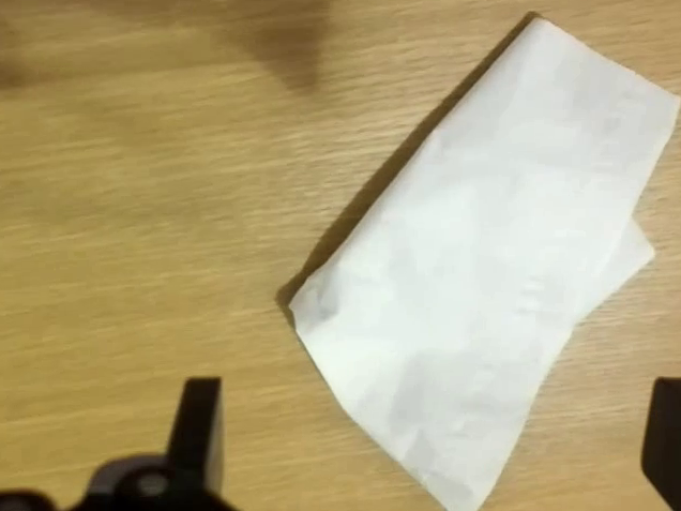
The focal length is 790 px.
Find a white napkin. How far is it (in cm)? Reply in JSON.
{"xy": [495, 244], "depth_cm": 30.1}
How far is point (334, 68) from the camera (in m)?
0.272
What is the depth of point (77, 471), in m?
0.329
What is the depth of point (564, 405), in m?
0.337
